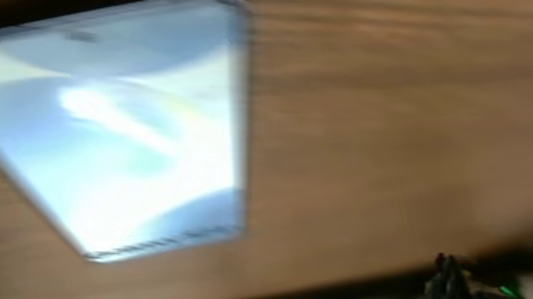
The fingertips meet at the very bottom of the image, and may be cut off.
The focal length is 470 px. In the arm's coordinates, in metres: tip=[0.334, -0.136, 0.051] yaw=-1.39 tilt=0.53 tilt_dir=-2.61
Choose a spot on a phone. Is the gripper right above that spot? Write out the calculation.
Phone: at (91, 96)
Where the gripper would land: (169, 86)
Gap right in the picture ≈ -0.020 m
Gap up in the picture ≈ 0.000 m
Picture right, in the arm's axes = (cos(yaw), sin(yaw)) = (cos(-1.39), sin(-1.39)) = (0.180, -0.984)
Picture up, in the arm's axes = (-sin(yaw), cos(yaw)) = (0.984, 0.180)
Move = gap right × picture right + gap up × picture up = -0.020 × (0.180, -0.984) + 0.000 × (0.984, 0.180) = (-0.004, 0.020) m
Target = tip + move = (0.334, -0.136) + (-0.004, 0.020) = (0.330, -0.116) m
Distance to move = √((-0.004)² + 0.020²) = 0.02040 m
Lined up (within 0.02 m)? 0.02040 ≥ 0.02, so no
